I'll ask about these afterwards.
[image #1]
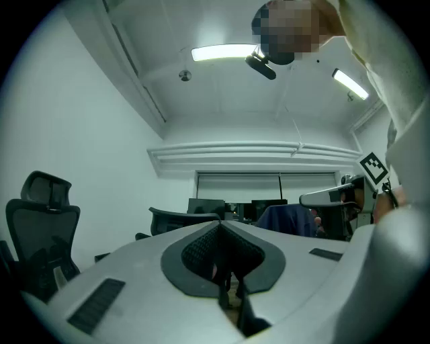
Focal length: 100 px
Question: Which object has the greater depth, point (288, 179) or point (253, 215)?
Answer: Point (288, 179)

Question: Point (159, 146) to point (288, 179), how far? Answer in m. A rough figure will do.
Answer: 2.8 meters

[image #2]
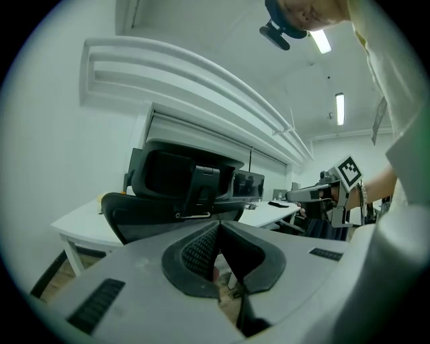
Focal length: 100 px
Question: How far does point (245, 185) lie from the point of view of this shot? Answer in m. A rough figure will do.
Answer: 1.3 meters

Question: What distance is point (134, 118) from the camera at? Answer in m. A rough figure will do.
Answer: 0.8 meters

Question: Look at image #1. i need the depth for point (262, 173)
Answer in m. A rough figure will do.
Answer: 2.1 meters

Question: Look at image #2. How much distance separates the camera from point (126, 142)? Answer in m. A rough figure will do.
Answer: 0.8 meters

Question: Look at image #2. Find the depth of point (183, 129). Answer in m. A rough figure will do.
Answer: 1.3 meters

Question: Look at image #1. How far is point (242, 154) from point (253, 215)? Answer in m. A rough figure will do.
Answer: 1.1 meters

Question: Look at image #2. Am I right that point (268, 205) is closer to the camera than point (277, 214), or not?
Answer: Nope

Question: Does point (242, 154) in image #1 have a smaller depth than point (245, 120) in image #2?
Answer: Nope

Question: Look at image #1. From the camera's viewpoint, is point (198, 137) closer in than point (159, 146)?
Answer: Nope

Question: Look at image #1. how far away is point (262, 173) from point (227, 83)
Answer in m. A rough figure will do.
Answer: 2.0 meters

